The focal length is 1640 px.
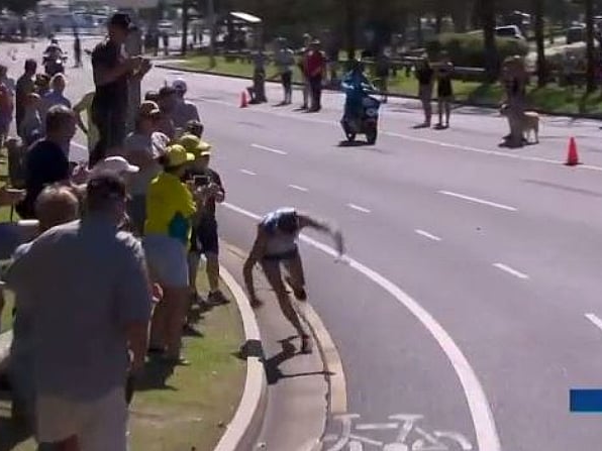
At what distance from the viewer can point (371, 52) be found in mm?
74740

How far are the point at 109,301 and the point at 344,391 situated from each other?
5.08m

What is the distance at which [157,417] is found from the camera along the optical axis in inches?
419

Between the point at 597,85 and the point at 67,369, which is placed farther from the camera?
the point at 597,85

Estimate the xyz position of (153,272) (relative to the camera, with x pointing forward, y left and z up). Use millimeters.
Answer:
(12012, 1081, -347)

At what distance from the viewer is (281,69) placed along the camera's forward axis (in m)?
52.5

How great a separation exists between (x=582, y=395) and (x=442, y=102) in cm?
2945

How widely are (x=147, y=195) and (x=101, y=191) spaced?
537 centimetres

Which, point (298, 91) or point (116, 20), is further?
point (298, 91)

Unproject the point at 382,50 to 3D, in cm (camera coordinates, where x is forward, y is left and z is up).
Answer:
(7286, -361, 775)

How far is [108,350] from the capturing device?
7288mm

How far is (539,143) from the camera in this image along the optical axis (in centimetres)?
3505

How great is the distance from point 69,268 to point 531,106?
42.7 meters

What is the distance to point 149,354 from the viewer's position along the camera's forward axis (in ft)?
40.4

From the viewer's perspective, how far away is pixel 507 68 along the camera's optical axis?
3508cm

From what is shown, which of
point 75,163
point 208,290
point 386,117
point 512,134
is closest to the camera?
point 75,163

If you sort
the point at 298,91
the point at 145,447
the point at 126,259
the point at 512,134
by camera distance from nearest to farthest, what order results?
the point at 126,259 < the point at 145,447 < the point at 512,134 < the point at 298,91

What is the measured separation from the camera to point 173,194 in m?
12.3

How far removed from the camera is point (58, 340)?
7261mm

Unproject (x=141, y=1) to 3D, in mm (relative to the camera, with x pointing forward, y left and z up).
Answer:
(15716, 1521, 2144)

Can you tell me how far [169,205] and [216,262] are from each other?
3147 millimetres

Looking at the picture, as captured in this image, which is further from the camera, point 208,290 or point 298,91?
point 298,91

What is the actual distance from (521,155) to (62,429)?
2540 cm
